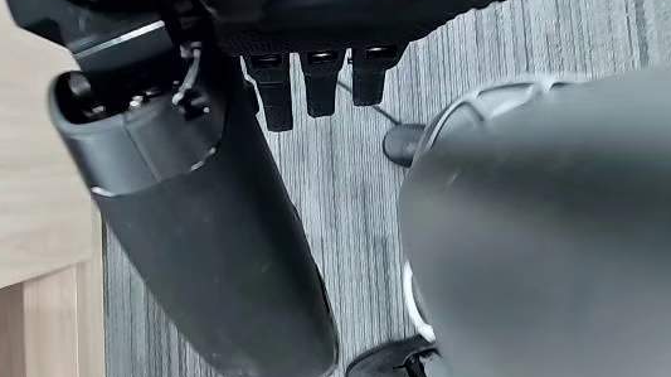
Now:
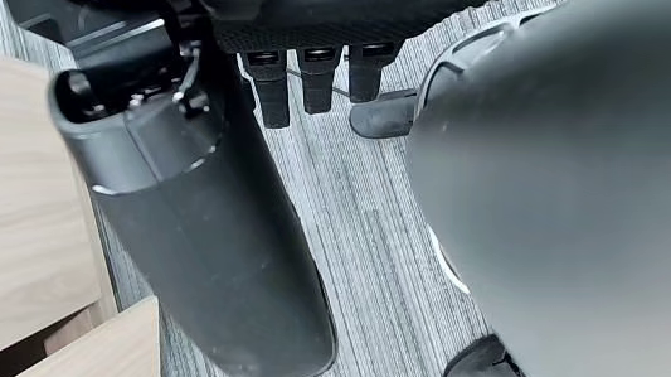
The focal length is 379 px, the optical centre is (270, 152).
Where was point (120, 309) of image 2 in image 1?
[105, 275]
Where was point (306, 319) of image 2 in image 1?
on the gripper
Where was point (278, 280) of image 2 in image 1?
on the gripper
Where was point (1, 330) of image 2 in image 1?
out of view
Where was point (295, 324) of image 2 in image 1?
on the gripper
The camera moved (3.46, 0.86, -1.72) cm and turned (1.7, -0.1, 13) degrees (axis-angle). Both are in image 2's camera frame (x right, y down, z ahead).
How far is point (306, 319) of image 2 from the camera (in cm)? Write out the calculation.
In image 1: it moves with the camera, so can't triangulate
Depth by eye ≈ 9.2 cm
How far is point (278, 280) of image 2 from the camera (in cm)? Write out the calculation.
In image 1: it moves with the camera, so can't triangulate
Depth by eye ≈ 8.5 cm
